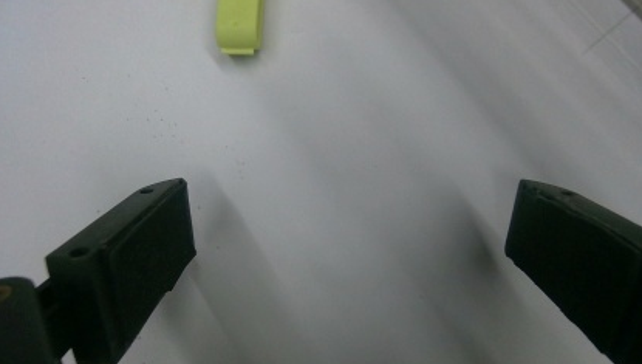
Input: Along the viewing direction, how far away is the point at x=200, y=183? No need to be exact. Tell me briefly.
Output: The camera is 10 cm from the point at x=200, y=183.
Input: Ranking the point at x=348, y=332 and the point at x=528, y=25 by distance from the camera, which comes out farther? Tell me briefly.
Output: I think the point at x=528, y=25.
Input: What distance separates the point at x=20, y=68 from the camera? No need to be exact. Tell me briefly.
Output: 11 cm, roughly.
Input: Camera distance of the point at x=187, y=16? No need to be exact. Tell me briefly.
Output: Roughly 11 cm.
